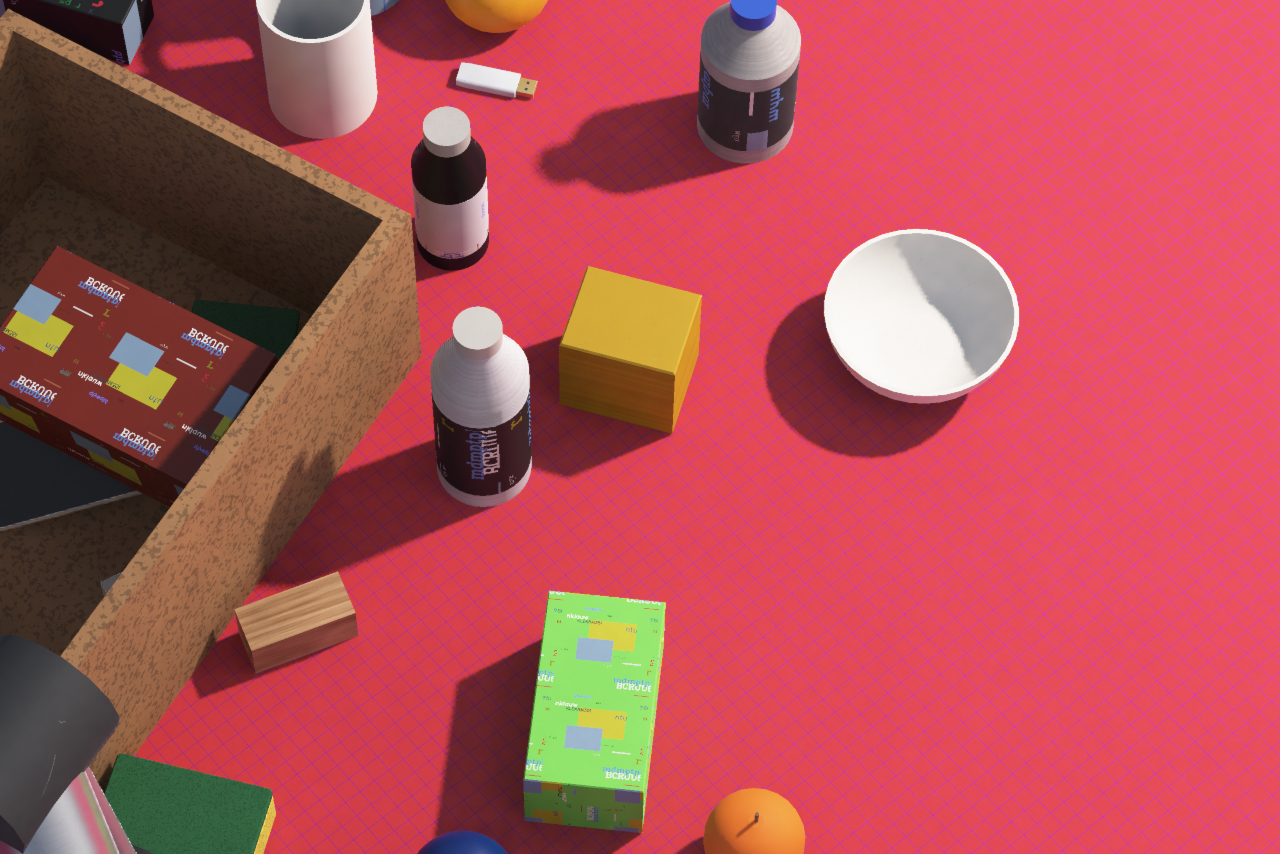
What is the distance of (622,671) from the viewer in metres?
2.189

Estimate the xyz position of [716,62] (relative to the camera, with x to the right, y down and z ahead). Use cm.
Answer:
(5.0, -23.7, 236.2)

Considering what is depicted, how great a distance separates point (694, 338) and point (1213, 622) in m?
0.374

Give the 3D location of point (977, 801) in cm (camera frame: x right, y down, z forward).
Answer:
(20.6, 22.9, 221.8)

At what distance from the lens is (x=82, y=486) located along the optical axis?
2.289m

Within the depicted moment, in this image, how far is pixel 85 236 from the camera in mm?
2405

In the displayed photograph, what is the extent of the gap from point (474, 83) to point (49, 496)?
0.418 m

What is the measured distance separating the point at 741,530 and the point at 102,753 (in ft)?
1.409

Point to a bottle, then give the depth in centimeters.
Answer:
(450, 192), 231.8 centimeters

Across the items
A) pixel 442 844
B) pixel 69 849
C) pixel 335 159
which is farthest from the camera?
pixel 335 159

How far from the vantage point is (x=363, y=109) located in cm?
244.4

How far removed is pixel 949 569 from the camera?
90.39 inches

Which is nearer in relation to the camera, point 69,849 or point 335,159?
point 69,849

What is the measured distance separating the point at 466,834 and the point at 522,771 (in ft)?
0.301

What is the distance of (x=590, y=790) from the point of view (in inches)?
84.89

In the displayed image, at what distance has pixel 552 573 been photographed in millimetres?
2291

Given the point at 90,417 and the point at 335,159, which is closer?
the point at 90,417

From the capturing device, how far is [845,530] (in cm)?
230.9
